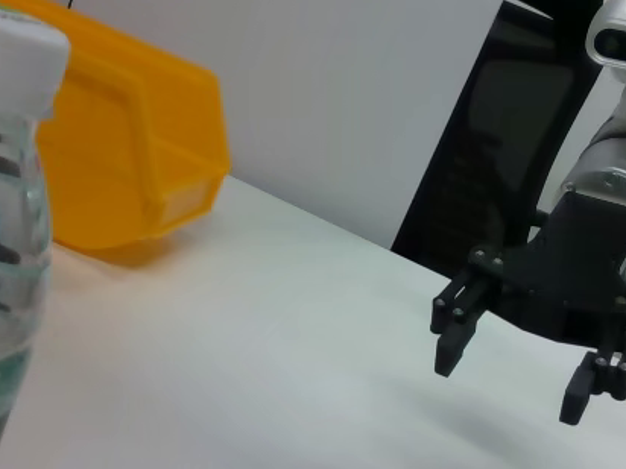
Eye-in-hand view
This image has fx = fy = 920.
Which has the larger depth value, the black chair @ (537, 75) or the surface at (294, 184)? black chair @ (537, 75)
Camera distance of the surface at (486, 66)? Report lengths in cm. 189.6
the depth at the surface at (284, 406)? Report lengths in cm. 48.9
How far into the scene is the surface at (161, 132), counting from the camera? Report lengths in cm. 66.9
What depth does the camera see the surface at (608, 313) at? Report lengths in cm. 44.5
